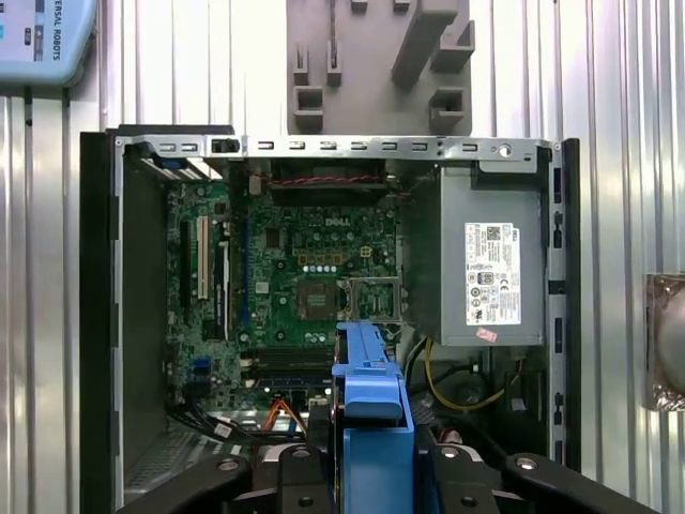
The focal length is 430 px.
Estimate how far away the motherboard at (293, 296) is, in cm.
45.0
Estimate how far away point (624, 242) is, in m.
0.495
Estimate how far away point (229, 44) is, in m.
0.475
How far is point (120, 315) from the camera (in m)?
0.298
